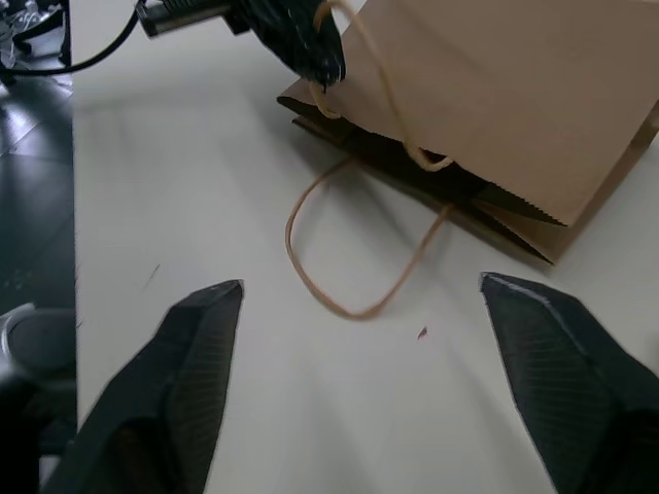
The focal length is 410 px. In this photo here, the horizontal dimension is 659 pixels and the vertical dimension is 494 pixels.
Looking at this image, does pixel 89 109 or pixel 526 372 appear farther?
pixel 89 109

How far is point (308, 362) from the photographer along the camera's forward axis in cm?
17.8

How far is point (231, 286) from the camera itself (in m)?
0.095

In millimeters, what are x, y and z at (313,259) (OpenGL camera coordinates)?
(-6, -7, -214)

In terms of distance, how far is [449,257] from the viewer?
20.9 cm

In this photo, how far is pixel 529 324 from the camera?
0.260ft

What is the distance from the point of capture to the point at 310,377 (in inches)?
6.82

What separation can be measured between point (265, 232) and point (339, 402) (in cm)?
10.3

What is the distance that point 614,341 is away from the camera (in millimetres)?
66

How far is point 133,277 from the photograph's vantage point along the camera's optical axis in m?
0.218

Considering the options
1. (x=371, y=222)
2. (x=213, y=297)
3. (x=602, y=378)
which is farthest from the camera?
(x=371, y=222)

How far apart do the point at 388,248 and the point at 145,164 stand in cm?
17.1

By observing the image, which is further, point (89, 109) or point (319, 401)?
point (89, 109)

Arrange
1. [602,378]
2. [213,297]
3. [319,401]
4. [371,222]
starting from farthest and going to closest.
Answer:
1. [371,222]
2. [319,401]
3. [213,297]
4. [602,378]

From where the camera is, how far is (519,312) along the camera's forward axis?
8.4 centimetres

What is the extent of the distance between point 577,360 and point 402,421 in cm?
10.6

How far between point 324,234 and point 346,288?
0.037m

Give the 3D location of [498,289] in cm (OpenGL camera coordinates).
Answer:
(4.0, -1.0, -9.4)

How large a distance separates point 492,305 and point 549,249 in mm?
124

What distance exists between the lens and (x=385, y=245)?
21.7 cm

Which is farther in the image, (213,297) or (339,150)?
(339,150)

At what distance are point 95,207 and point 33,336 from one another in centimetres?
18.9

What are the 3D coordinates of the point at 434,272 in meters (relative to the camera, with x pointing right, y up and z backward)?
(0.055, -0.012, -0.205)
